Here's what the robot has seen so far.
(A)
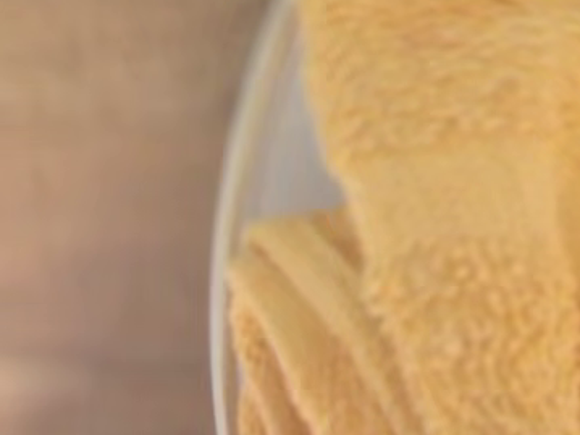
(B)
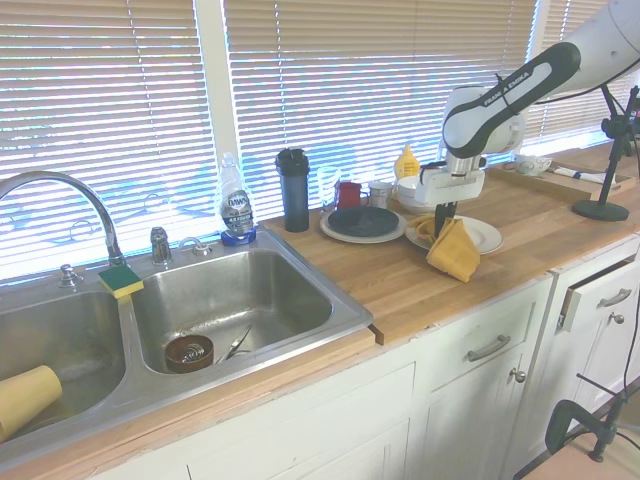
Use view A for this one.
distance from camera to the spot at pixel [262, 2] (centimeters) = 19.8
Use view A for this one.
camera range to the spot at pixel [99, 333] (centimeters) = 19.9
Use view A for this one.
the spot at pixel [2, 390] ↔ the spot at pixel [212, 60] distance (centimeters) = 8.0
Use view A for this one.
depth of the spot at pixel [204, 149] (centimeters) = 19.9
